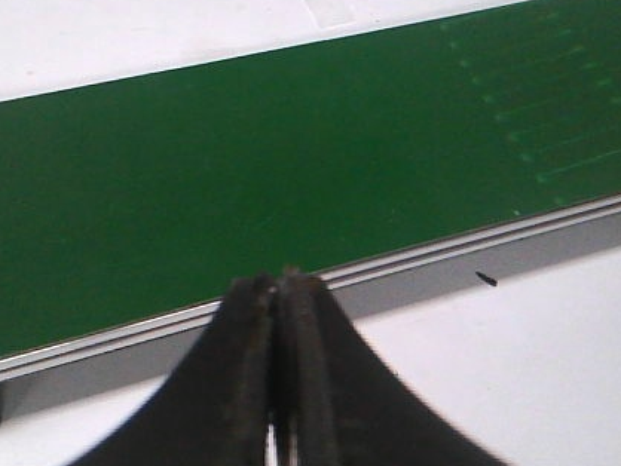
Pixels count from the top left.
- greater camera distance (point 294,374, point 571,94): Point 571,94
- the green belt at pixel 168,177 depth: 37.6 centimeters
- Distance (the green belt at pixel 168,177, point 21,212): 7.4 centimeters
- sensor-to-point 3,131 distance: 38.1 centimeters
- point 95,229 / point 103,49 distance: 20.3 centimeters
